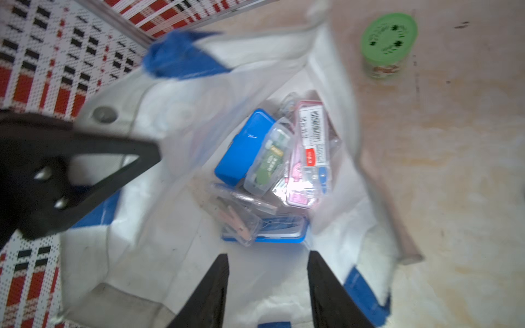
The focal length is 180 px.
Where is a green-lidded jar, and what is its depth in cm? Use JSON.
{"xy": [388, 40], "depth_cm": 26.1}
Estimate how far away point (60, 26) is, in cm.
49.2
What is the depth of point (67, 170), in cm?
12.5
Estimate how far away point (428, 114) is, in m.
0.268
